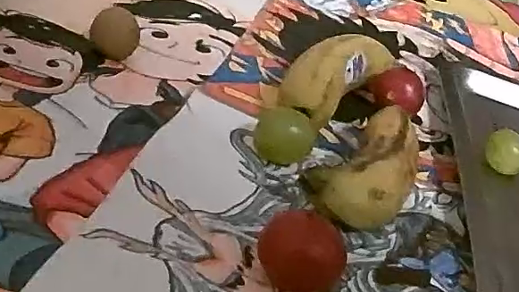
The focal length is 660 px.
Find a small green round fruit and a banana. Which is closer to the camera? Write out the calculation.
Small green round fruit: pixel (284, 136), depth ≈ 28.7 cm
Banana: pixel (344, 63), depth ≈ 33.5 cm
Depths: 28.7 < 33.5
Closer: small green round fruit
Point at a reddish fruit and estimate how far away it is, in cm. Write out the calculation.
Location: (299, 249)
Endpoints: (257, 253), (347, 253)
Span in the image = 347 − 257 = 90 px
Real span ≈ 3.2 cm
Distance = focal length × real span ÷ span in the image = 660 × 3.2 ÷ 90 = 23.5 cm
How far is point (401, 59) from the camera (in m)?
0.452
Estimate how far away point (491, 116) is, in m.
0.407
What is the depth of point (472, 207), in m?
0.286
